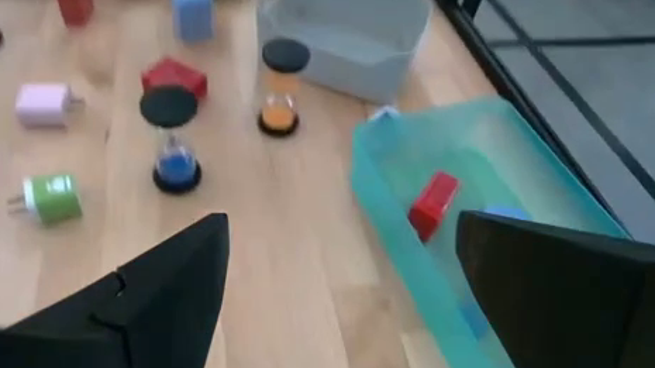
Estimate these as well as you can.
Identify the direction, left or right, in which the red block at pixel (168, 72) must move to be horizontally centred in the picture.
right
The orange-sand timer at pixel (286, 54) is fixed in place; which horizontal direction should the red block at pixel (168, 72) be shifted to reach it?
right
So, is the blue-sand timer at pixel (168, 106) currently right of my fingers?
No
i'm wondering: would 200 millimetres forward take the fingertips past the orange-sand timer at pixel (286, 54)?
No
